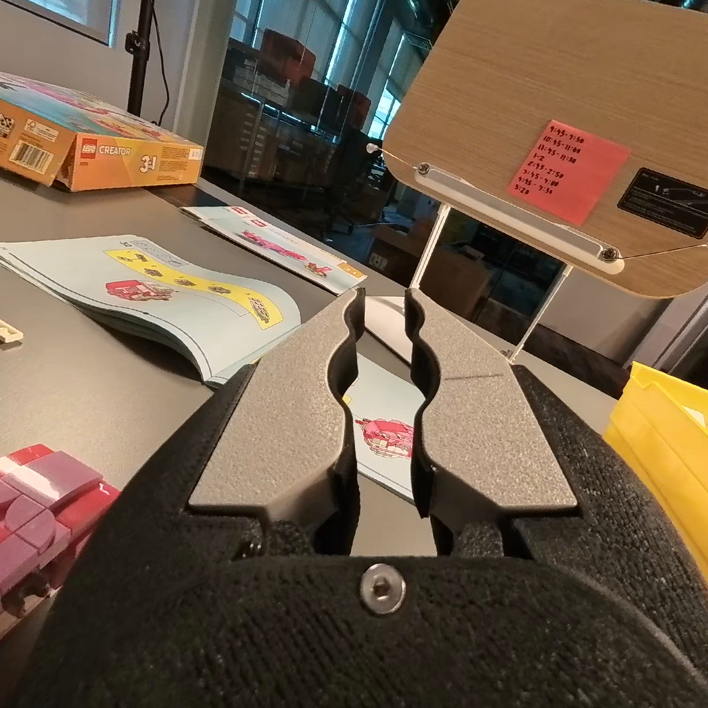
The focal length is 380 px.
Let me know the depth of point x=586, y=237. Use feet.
Around 1.0 ft.

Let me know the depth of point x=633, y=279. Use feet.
Around 1.0 ft.

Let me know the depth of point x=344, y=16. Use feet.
Around 14.7 ft.

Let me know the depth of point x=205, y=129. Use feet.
Around 10.8 ft.

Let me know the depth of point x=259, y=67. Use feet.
Around 10.9 ft.

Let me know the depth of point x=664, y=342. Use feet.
Around 10.8 ft.

